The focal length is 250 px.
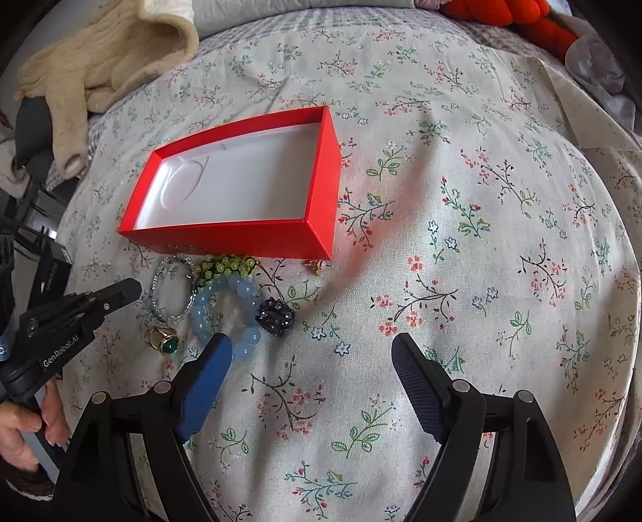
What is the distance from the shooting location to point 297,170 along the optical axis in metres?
0.15

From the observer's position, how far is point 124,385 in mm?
172

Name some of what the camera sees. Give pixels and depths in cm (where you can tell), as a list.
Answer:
- green stone (167,345): 17.4 cm
- open red box (240,237): 14.8 cm
- dark cluster ring (276,317)
- green bead bracelet (228,263)
- clear bead bracelet (175,318)
- beige knit glove (100,60)

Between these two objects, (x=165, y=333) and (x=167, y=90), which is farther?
(x=167, y=90)

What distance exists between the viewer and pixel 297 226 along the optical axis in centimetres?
12.3

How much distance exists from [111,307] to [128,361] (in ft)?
0.26

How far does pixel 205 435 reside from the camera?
0.14 metres

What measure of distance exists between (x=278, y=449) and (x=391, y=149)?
245mm

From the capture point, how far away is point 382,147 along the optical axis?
189mm

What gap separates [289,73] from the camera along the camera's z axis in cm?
28.3

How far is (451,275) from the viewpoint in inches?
5.86

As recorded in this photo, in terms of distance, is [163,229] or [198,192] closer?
[163,229]

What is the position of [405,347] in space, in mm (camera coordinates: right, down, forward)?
(40, 33, 98)

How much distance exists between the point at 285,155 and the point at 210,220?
0.07 meters

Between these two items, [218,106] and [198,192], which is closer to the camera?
[198,192]

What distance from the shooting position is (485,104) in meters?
0.20

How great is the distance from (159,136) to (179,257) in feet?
0.85

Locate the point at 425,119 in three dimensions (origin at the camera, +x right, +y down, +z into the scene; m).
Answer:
(0.108, -0.147, 0.187)
